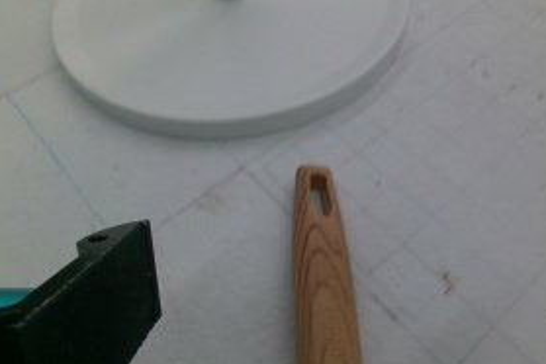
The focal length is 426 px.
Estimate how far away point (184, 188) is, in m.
0.195
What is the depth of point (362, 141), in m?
0.207
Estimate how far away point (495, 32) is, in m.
0.246
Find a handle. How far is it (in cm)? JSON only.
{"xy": [327, 313], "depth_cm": 14.7}
